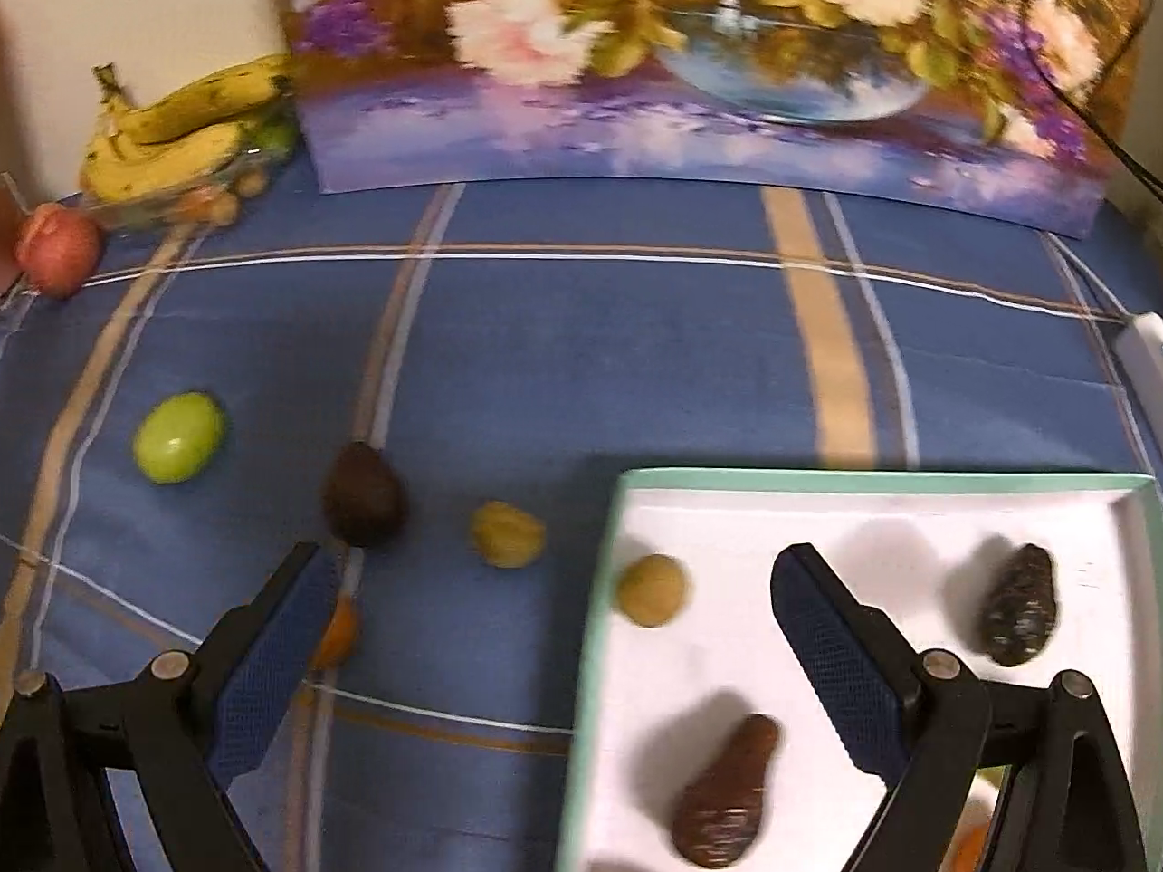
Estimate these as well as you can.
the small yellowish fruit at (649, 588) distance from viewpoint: 18 cm.
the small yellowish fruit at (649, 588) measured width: 3 cm.
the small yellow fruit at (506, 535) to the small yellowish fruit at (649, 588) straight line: 5 cm.
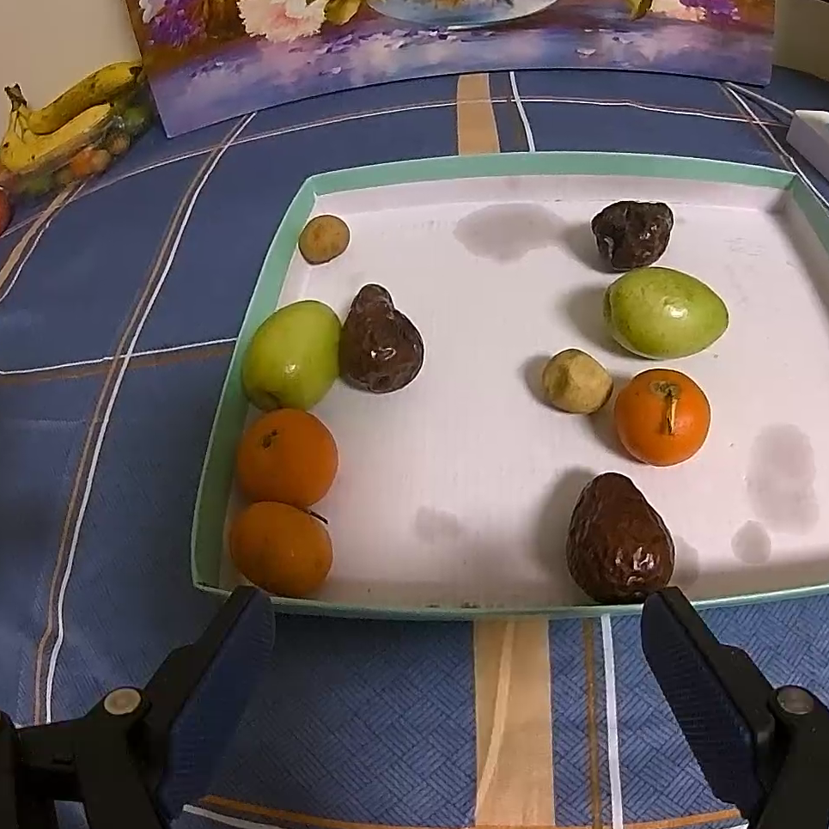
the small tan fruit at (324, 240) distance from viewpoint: 25 cm.
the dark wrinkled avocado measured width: 3 cm.
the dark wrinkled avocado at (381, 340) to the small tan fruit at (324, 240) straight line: 9 cm.
